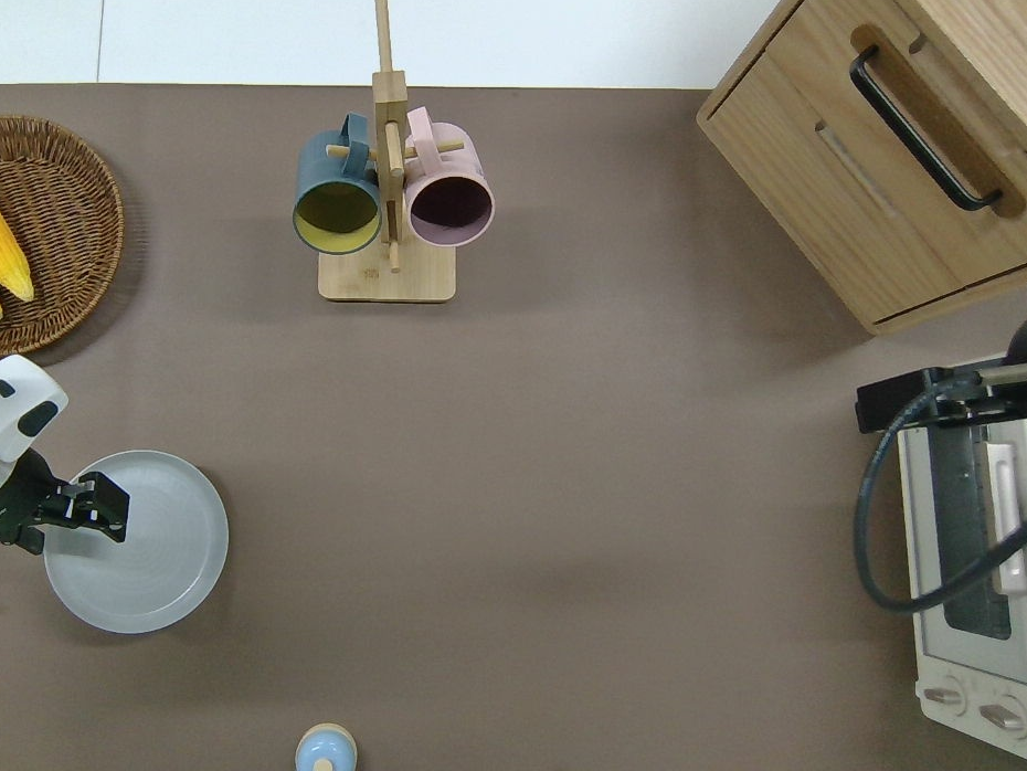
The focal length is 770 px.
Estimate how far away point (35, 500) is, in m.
0.621
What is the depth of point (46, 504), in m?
0.646
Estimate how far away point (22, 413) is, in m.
0.576
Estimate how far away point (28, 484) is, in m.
0.611
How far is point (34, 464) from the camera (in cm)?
62.4
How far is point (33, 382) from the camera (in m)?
0.595
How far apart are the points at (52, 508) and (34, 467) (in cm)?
5.1
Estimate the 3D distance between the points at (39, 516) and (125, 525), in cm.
9.3
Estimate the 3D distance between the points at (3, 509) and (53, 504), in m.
0.051
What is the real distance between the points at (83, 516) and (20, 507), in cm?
7.4
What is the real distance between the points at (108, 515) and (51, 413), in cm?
12.3
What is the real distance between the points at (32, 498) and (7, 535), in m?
0.087
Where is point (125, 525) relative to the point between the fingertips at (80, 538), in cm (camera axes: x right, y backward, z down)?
4.8, 1.1, -1.5
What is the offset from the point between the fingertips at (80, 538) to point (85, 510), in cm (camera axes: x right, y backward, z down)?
3.0, 5.7, -3.7
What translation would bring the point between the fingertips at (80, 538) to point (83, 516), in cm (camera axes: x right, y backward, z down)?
3.0, 6.1, -3.3
